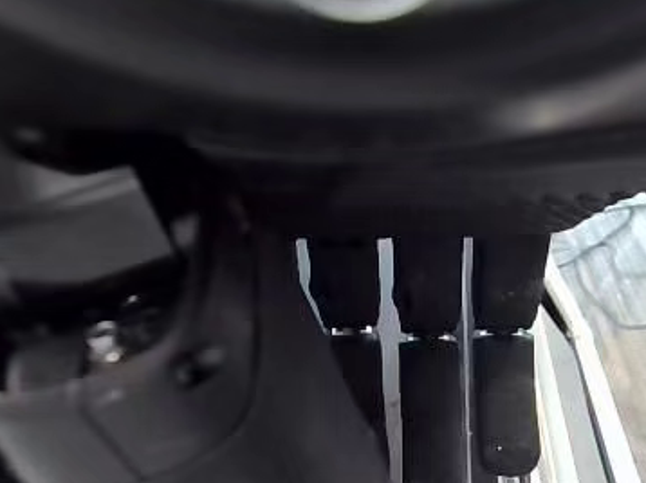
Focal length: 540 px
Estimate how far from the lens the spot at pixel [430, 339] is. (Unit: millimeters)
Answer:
around 131 millimeters
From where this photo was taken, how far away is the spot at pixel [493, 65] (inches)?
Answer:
around 2.0 inches
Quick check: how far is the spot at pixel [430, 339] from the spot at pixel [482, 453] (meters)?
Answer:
around 0.032 meters
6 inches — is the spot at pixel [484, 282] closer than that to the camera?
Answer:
yes
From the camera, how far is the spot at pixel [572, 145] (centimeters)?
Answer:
around 5.5 centimeters
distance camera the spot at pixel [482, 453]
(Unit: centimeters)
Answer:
around 12.9 centimeters
